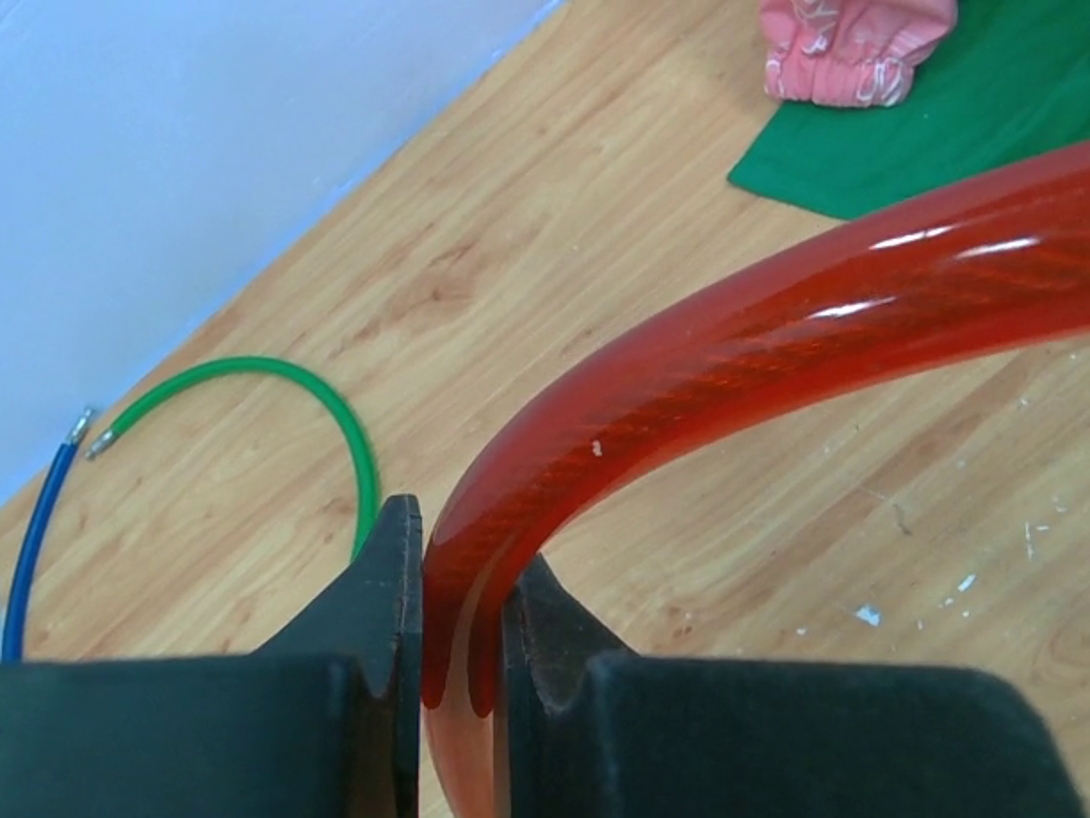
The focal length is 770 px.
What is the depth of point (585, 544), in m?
0.409
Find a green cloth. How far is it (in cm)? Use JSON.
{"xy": [1053, 72], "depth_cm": 38.8}
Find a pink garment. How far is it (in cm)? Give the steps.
Pixel: (848, 49)
Opposite edges: (768, 53), (928, 53)
Apparent span = 928 - 768 = 160 px
Real span ~ 8.2 cm
Depth = focal length * real span / apparent span = 770 * 8.2 / 160 = 39.5 cm
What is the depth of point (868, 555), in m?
0.346
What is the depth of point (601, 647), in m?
0.085
